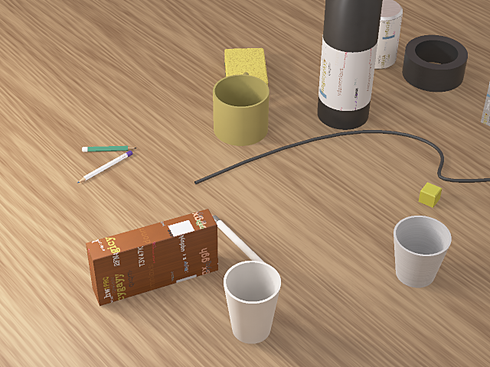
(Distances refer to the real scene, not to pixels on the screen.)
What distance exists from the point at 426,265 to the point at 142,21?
825 millimetres

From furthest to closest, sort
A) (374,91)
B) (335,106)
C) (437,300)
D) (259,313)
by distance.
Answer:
(374,91) → (335,106) → (437,300) → (259,313)

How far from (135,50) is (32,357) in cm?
71.4

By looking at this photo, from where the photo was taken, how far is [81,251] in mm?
1356

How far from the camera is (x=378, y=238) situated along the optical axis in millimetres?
1381

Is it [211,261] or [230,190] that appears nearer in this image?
[211,261]

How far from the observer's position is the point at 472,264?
1.342 meters

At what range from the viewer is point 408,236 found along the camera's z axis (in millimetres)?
1320

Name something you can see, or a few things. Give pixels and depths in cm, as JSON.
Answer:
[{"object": "mug", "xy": [237, 118], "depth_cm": 149.9}, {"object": "box", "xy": [153, 256], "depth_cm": 125.8}]

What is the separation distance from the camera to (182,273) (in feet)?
4.275

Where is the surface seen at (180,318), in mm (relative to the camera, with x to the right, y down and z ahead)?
(-87, 182, 1264)

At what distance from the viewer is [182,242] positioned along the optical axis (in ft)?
4.146

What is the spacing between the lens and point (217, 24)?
1.809m

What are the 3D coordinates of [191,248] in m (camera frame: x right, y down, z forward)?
(-0.074, 0.088, 1.277)

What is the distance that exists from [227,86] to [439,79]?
376mm

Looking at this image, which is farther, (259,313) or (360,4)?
(360,4)

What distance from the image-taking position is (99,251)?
4.034 feet

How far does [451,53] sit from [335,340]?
2.226 ft
